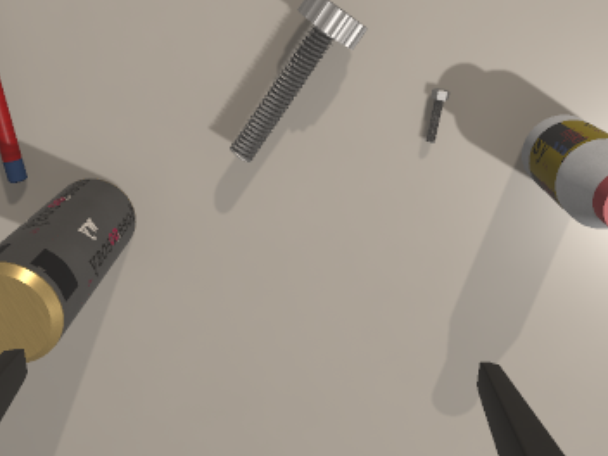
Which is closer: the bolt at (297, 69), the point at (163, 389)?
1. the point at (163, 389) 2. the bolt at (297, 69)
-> 2
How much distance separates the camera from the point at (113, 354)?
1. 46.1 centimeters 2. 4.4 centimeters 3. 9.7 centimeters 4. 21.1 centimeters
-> 1
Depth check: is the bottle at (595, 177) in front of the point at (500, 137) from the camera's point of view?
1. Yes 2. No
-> 1
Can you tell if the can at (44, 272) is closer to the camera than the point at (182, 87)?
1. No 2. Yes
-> 2
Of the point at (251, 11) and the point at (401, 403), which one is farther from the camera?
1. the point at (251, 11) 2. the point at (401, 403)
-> 2
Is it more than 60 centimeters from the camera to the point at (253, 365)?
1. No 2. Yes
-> 1
